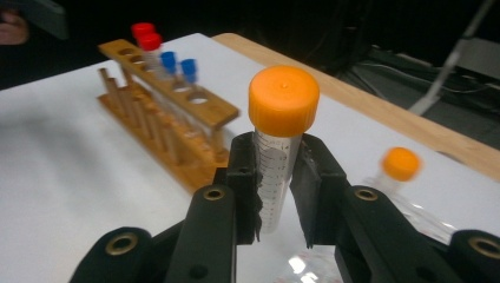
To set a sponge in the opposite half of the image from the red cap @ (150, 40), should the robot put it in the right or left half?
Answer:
right
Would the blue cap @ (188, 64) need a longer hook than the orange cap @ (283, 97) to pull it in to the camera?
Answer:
yes
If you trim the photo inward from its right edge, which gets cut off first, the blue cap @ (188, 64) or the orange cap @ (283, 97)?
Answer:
the orange cap
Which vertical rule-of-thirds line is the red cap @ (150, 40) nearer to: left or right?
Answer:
left
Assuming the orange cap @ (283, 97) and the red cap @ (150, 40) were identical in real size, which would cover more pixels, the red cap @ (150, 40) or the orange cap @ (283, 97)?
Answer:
the orange cap
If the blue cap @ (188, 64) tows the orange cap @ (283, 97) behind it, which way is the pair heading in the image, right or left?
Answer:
left
